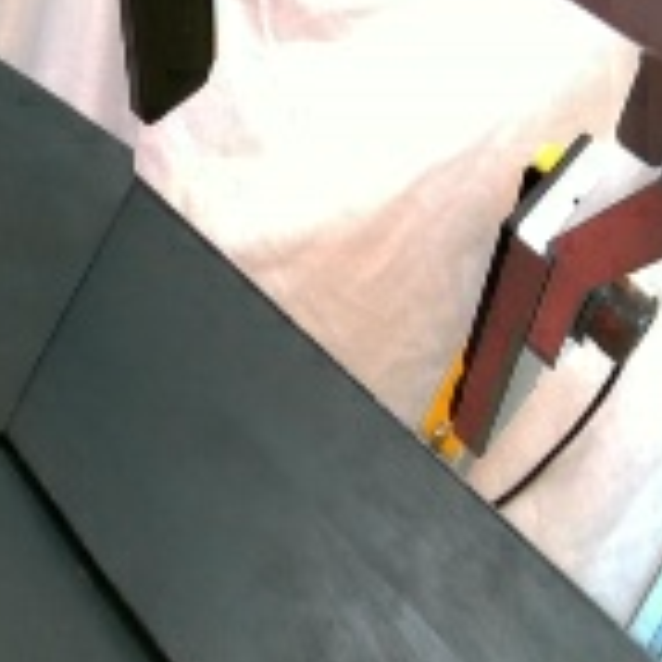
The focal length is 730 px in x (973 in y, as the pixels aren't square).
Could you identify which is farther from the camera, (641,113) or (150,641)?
(150,641)

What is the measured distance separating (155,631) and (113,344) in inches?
6.97

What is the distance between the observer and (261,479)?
1.520ft

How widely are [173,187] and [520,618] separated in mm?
436

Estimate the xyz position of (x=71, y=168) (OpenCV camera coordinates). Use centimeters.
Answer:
(-20.2, -9.5, 55.3)

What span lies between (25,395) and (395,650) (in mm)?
278

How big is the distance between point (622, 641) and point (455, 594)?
9.6 cm

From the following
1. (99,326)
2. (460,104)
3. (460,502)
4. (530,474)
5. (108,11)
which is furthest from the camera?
(108,11)

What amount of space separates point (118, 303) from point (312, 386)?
157 millimetres

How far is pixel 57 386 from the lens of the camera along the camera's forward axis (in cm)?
49.0

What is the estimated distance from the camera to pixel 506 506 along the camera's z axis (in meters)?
0.56

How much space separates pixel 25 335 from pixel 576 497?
40.5 cm

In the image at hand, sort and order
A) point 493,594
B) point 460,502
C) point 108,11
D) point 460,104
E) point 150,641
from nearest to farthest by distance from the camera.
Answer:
point 150,641, point 493,594, point 460,502, point 460,104, point 108,11

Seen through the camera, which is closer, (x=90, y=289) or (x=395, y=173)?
(x=90, y=289)

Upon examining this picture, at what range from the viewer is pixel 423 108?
61.5cm

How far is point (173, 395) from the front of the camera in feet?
1.62

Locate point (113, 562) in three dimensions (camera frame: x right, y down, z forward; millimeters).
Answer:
(-130, 104, 420)

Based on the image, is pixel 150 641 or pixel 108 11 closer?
pixel 150 641

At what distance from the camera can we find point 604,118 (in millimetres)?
569

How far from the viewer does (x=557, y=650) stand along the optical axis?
42.0 cm

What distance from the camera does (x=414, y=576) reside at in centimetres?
43.7

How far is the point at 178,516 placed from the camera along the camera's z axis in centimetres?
44.2

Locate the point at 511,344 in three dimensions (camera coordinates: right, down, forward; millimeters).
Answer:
(27, 2, 114)
